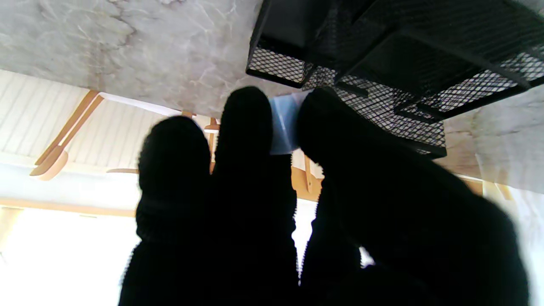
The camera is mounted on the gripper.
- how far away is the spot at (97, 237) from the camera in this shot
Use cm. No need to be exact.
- 28 cm
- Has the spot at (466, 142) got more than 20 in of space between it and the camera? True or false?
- false
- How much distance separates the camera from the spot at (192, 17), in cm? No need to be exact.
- 20 cm
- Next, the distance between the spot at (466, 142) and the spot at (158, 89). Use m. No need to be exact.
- 0.49 m
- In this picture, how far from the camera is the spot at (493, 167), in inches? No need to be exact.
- 19 in
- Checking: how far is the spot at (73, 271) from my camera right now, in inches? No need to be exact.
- 10 in
